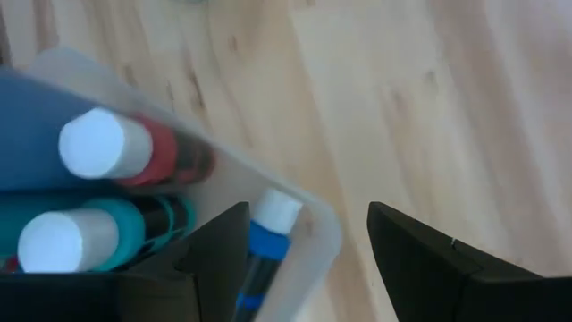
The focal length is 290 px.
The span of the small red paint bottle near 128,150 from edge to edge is 3.2 centimetres.
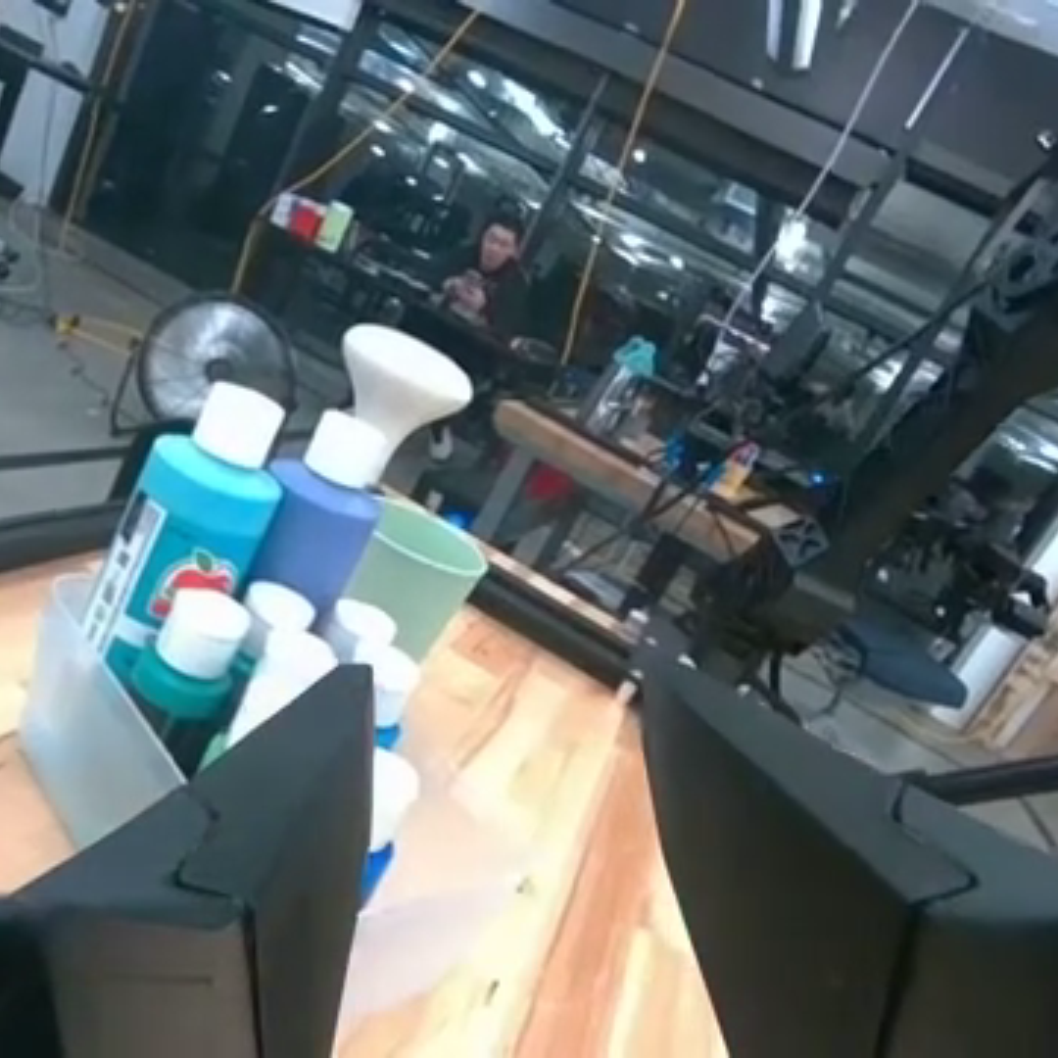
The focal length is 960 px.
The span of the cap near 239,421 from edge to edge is 2.6 centimetres.
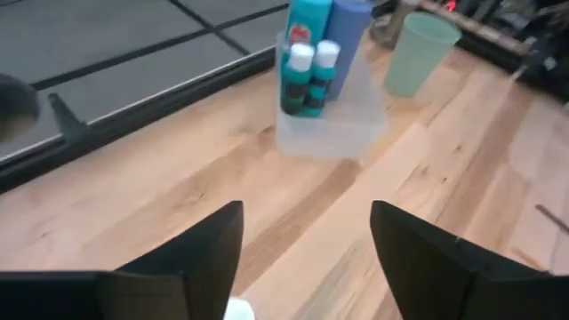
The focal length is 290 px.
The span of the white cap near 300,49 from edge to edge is 2.4 centimetres.
